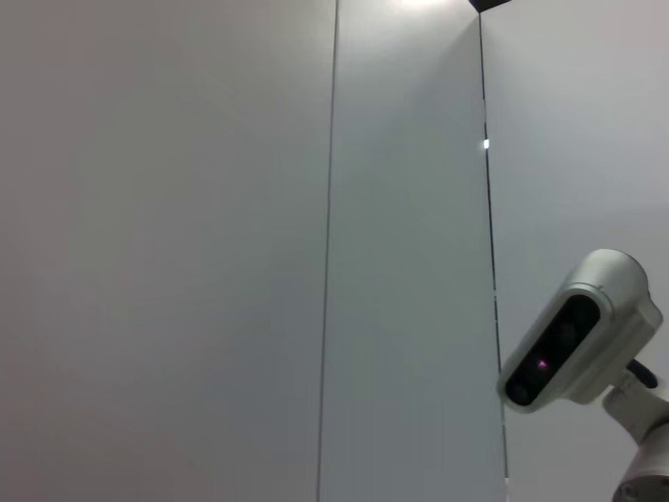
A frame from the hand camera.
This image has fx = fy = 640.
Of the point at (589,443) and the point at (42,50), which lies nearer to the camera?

point at (42,50)

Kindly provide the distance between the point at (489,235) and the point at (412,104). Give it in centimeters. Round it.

26

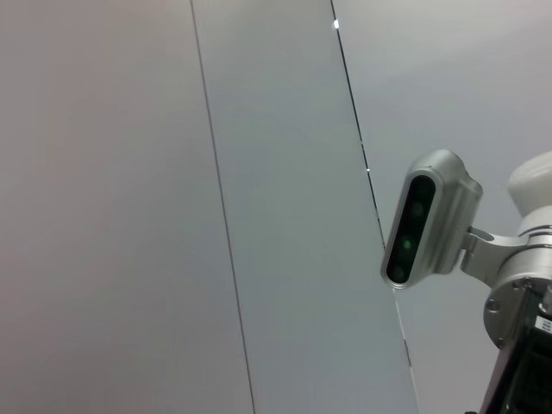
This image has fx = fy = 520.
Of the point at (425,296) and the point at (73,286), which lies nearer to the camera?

point at (73,286)

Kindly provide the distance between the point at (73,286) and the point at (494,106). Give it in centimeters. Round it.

61

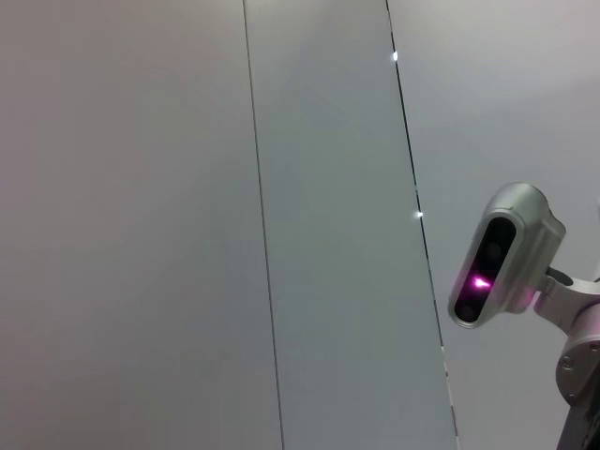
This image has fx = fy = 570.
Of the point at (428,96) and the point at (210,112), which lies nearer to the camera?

point at (210,112)

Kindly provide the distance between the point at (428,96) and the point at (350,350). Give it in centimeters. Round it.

44

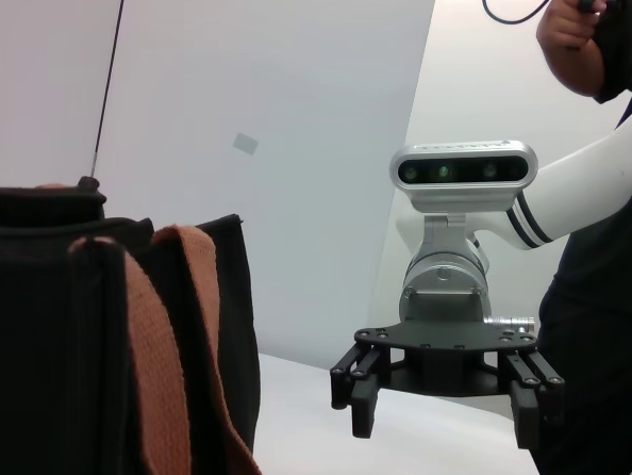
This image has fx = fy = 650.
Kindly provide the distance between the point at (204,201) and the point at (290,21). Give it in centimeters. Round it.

27

